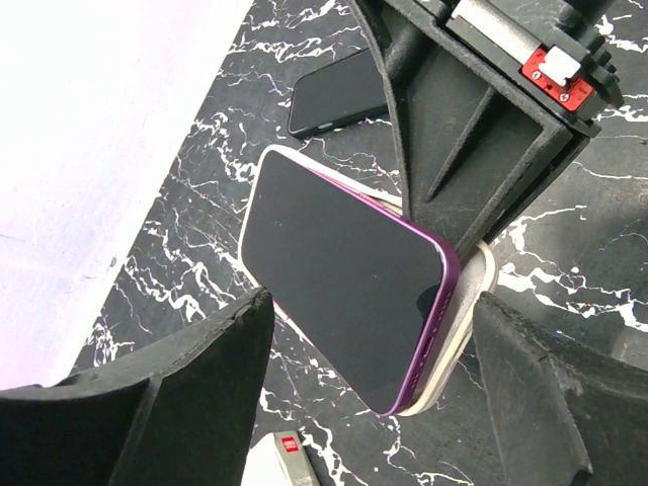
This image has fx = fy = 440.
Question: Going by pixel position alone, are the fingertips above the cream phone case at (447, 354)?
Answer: Yes.

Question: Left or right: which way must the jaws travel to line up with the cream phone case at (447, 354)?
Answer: It's right for the cream phone case at (447, 354).

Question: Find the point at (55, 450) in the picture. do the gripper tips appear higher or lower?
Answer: The gripper tips are higher in the picture.

